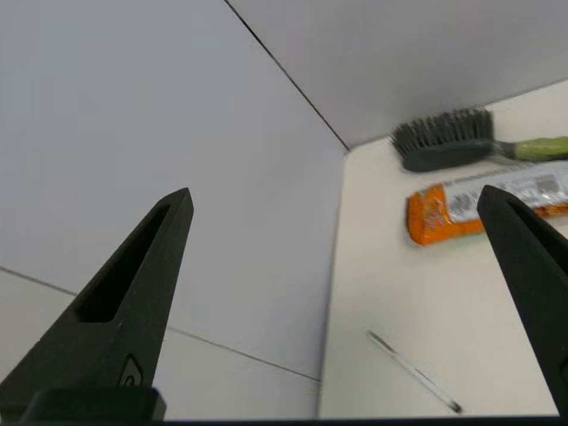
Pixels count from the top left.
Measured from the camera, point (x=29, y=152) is thirty centimetres away.
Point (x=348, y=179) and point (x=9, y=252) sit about fifty centimetres from each other.
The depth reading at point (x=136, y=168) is thirty-six centimetres.
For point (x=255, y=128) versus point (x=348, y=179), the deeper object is point (x=348, y=179).
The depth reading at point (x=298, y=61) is fifty-seven centimetres.
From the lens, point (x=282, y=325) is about forty-eight centimetres away.
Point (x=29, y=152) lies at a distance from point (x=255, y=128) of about twenty-seven centimetres.
